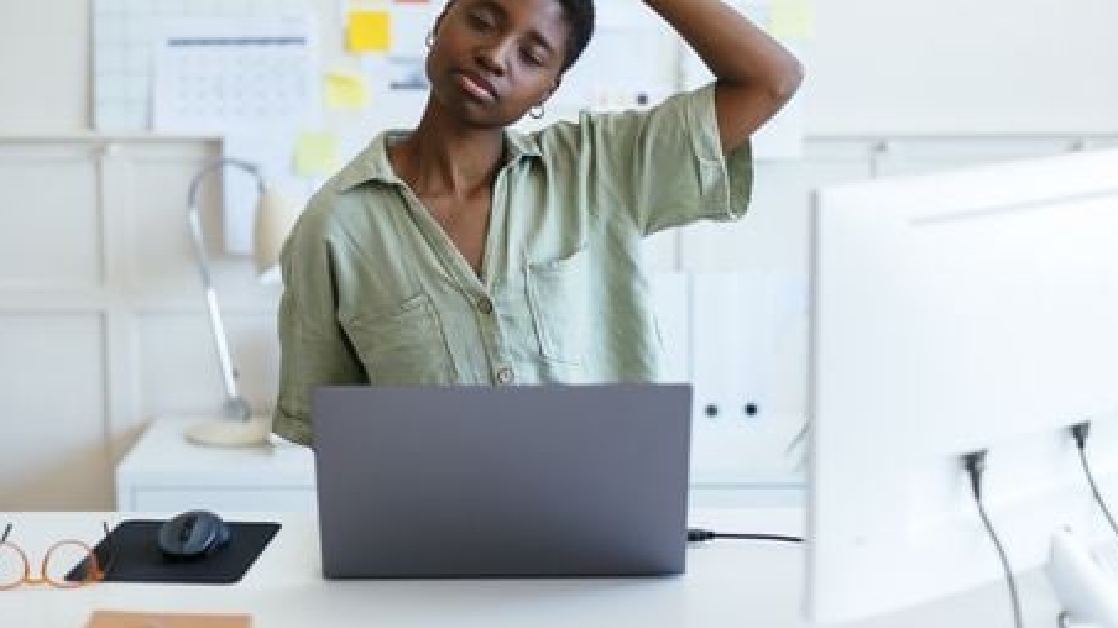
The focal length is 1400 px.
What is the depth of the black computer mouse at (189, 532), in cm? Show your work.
Opposite edges: (158, 535), (230, 535)
Physical size: about 7.9 cm
Size in the image = 230 - 158 = 72 px
Distance from the camera = focal length * physical size / size in the image = 1400 * 7.9 / 72 = 153.6 cm
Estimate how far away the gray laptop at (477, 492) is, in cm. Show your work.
Opposite edges: (315, 485), (689, 480)
Physical size: about 36.3 cm
Size in the image = sqrt((689 - 315)^2 + (485 - 480)^2) = 374 px
Distance from the camera = focal length * physical size / size in the image = 1400 * 36.3 / 374 = 135.9 cm
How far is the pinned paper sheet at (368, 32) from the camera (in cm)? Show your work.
Opposite edges: (345, 32), (391, 32)
Physical size: about 9.9 cm
Size in the image = 391 - 345 = 46 px
Distance from the camera = focal length * physical size / size in the image = 1400 * 9.9 / 46 = 301.3 cm
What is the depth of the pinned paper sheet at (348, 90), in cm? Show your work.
Opposite edges: (323, 90), (367, 91)
Physical size: about 9.4 cm
Size in the image = sqrt((367 - 323)^2 + (91 - 90)^2) = 44 px
Distance from the camera = focal length * physical size / size in the image = 1400 * 9.4 / 44 = 299.1 cm
